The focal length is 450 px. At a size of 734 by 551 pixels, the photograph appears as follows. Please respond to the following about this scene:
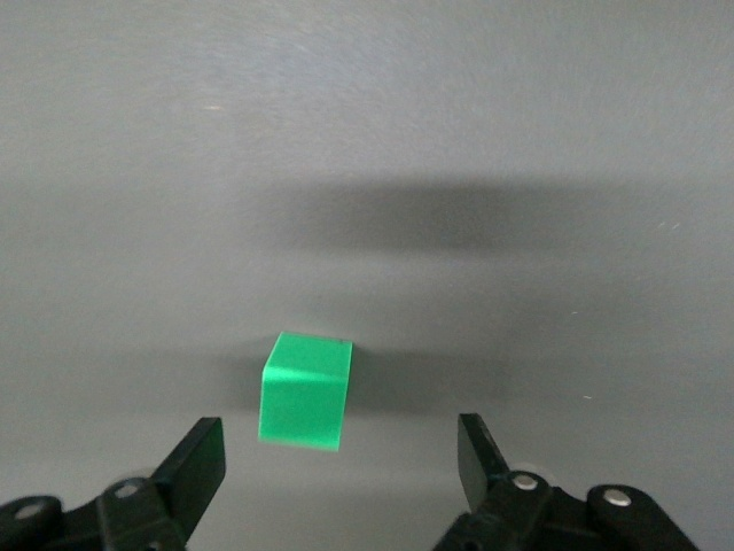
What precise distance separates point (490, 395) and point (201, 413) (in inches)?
5.65

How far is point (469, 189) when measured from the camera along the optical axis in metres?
0.185

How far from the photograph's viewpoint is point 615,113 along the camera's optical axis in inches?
6.89

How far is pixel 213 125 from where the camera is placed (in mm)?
180

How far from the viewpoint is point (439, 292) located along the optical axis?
19.9 cm

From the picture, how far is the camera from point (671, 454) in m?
0.223

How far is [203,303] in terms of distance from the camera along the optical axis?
204 mm

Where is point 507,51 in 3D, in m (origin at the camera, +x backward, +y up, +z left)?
(-0.169, 0.088, -0.052)

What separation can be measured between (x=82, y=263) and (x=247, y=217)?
3.15 inches

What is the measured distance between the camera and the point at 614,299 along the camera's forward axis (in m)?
0.199

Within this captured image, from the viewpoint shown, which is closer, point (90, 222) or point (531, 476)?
point (531, 476)

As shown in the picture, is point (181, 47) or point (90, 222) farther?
point (90, 222)

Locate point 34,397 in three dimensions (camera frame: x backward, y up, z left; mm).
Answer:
(-221, -59, 168)

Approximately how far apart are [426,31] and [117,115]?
5.02 inches

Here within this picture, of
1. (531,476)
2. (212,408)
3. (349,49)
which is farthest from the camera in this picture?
(212,408)

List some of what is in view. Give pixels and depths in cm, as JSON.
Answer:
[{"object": "green cube", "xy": [305, 390], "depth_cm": 17.8}]

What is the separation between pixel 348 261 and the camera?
0.196 m

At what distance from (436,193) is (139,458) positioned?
202 mm
